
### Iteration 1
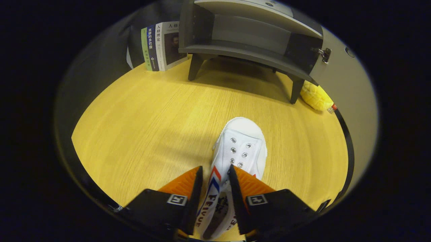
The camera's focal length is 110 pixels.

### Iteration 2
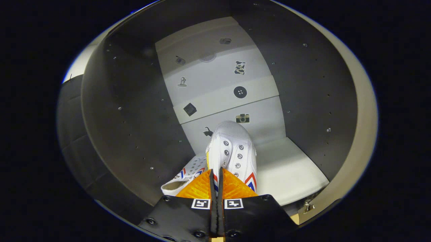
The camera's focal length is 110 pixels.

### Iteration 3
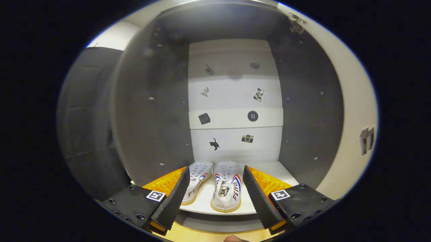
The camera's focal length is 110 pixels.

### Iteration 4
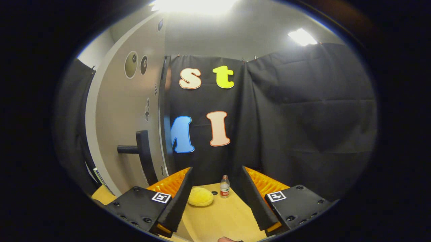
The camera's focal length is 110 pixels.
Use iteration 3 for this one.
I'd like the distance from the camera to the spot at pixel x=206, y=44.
about 35.2 cm
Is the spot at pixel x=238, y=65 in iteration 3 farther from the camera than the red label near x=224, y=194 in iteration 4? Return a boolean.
false
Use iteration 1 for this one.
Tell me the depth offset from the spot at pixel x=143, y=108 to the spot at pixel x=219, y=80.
about 8.3 cm
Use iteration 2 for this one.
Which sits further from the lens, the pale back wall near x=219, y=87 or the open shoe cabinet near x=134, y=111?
the pale back wall
